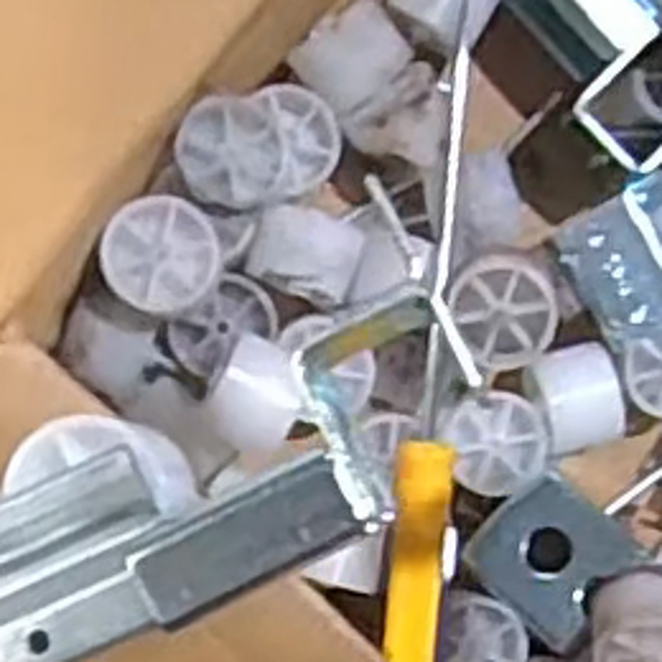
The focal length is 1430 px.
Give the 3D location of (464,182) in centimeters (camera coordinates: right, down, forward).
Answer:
(4.3, -4.8, 46.7)

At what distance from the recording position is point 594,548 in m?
0.466

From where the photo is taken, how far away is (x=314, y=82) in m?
0.474

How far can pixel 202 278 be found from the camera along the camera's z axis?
442 mm

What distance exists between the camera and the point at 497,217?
0.471 metres

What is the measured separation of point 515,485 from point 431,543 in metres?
0.046

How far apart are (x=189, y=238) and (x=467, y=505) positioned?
0.429ft

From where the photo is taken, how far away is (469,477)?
477 mm

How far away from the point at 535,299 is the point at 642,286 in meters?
0.042

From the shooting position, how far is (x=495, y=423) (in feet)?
1.554

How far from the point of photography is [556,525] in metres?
0.473

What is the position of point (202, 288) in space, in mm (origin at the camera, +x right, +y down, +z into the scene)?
(-38, -12, 442)

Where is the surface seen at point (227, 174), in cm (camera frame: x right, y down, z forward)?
(-3.1, -4.7, 44.7)

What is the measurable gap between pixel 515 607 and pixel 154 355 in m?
0.144

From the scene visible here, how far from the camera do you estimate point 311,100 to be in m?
0.473

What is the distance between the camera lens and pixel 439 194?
0.468 metres
